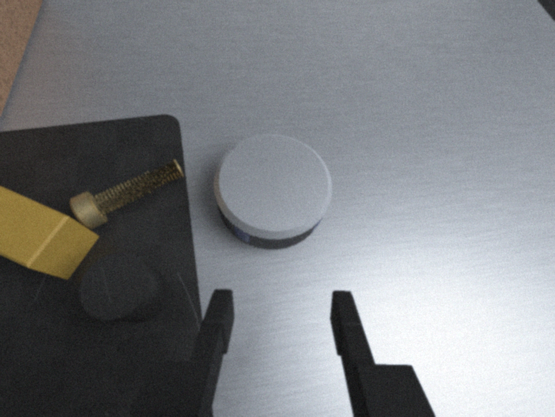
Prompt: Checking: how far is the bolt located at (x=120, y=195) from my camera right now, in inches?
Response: 7.9

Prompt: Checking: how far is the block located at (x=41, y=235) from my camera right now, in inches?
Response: 6.4

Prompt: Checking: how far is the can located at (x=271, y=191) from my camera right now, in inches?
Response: 7.7

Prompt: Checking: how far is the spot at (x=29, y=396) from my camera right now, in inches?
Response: 6.5

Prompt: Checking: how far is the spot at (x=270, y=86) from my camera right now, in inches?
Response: 11.1

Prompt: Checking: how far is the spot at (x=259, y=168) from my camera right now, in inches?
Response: 7.9

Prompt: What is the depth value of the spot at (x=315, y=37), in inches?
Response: 12.5

